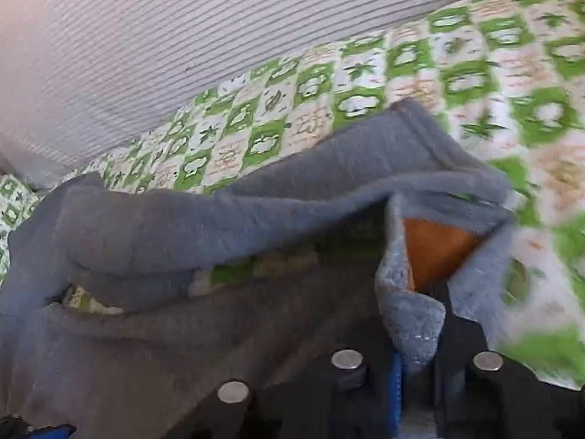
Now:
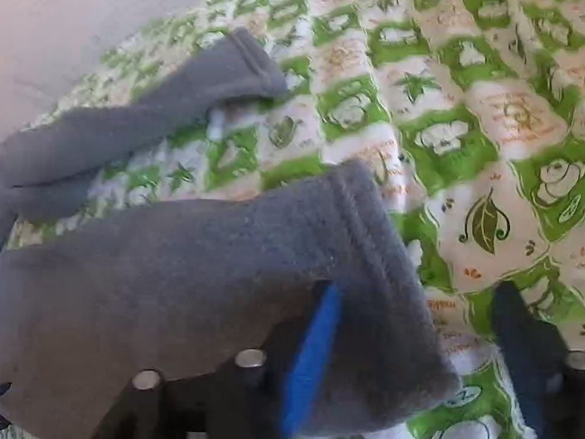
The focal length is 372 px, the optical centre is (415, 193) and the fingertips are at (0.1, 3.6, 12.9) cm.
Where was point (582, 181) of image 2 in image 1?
out of view
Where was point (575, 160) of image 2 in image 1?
out of view
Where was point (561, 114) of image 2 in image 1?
out of view
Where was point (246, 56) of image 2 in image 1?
[431, 148]
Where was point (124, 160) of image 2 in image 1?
[245, 262]
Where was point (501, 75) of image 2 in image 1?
out of view
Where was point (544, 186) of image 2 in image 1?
out of view
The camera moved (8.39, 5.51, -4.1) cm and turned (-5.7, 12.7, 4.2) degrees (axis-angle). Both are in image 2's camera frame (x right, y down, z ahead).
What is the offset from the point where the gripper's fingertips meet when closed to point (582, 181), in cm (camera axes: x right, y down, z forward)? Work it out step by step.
In image 1: out of view, so can't triangulate
Depth ≈ 14.1 cm
Right of the camera ≈ 6.8 cm
Down from the camera ≈ -0.5 cm
From the fingertips = (right, down, depth) − fingertips = (6.8, -0.5, 14.1) − (0.1, 3.6, 12.9) = (6.7, -4.1, 1.2) cm
Is that point where the fingertips would close? no
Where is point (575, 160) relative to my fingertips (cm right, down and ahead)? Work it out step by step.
In image 1: out of view, so can't triangulate
Depth ≈ 14.9 cm
Right of the camera ≈ 6.8 cm
Down from the camera ≈ -1.4 cm
From the fingertips = (right, down, depth) − fingertips = (6.8, -1.4, 14.9) − (0.1, 3.6, 12.9) = (6.7, -5.0, 2.0) cm
Is that point where the fingertips would close? no
